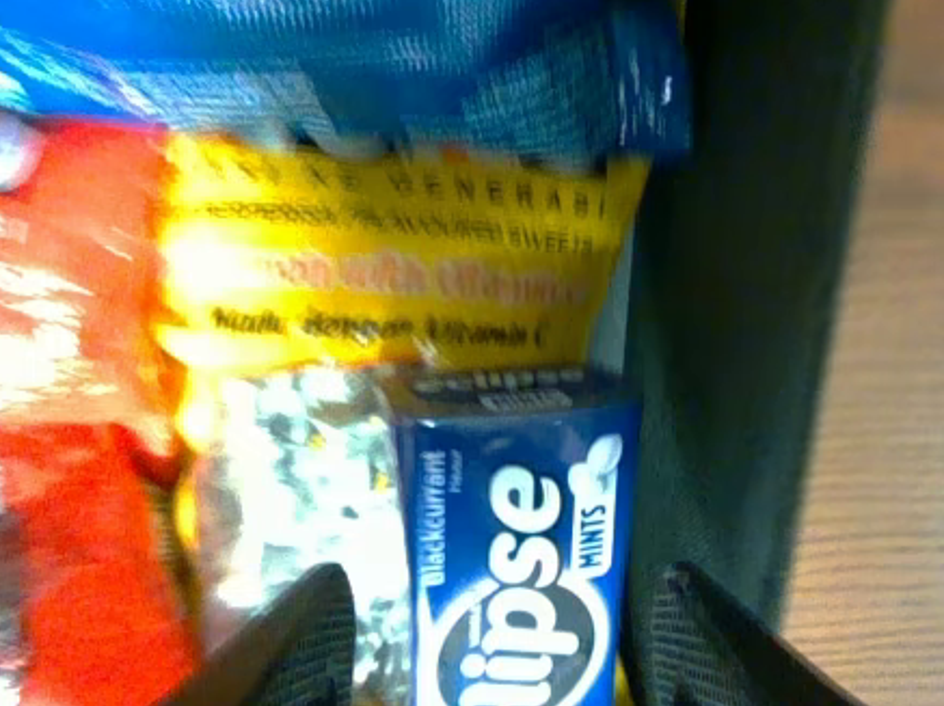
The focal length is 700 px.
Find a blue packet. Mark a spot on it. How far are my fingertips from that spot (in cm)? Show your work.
Where the fingertips would meet: at (495, 619), depth ≈ 9.5 cm
Blue packet: at (515, 437), depth ≈ 9.8 cm
Ahead = object depth − fingertip depth = 9.8 − 9.5 = 0.3 cm
Right of the fingertips ≈ 0.3 cm
Down from the fingertips ≈ -2.4 cm
Straight-line distance = √(ahead² + right² + down²) = √(0.3² + 0.3² + (-2.4)²) = 2.4 cm
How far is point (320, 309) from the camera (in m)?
0.108
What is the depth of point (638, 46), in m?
0.101
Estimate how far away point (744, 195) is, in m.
0.097
